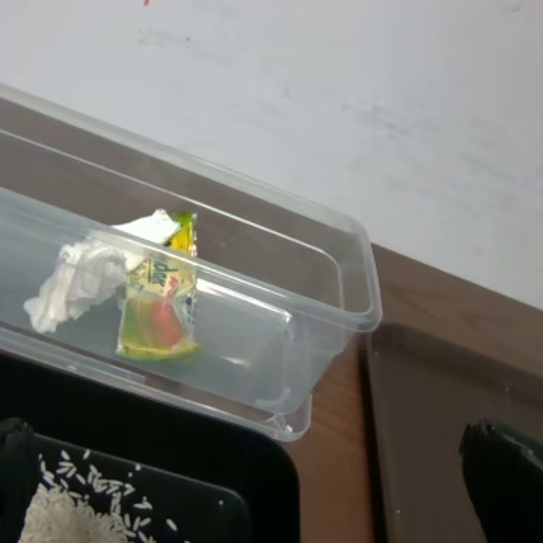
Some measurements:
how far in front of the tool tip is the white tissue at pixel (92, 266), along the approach Around 16.8 cm to go.
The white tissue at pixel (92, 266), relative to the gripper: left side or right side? Going by the photo, left.
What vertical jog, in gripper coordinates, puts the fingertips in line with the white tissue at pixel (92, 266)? Shift 4.1 cm down.
